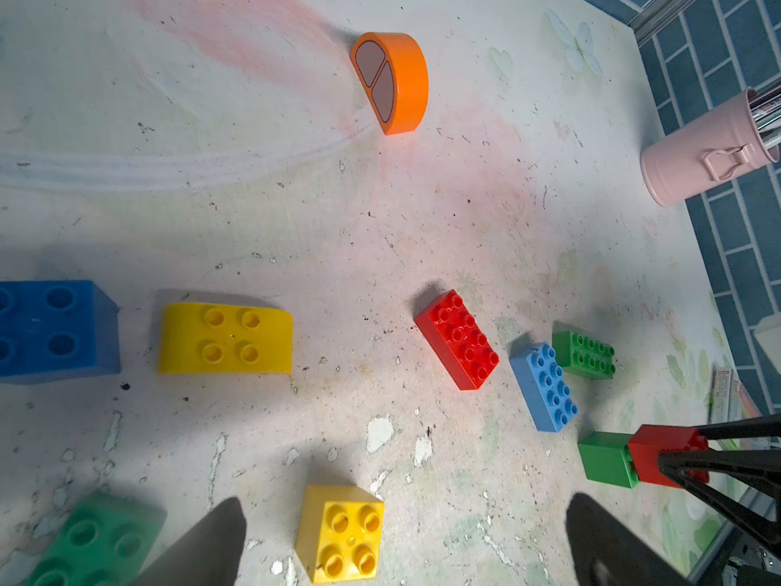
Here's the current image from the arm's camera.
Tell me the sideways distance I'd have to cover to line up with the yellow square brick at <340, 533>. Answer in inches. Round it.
Left by 1 in.

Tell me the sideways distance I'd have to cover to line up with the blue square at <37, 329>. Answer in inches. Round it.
Left by 5 in.

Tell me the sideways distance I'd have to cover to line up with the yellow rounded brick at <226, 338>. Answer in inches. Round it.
Left by 3 in.

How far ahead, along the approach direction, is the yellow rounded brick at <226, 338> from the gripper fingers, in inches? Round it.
3 in.

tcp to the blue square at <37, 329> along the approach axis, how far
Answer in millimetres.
40 mm.

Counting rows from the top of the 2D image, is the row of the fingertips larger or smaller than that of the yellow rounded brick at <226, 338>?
Larger.

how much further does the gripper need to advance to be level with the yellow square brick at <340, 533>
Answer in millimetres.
29 mm.

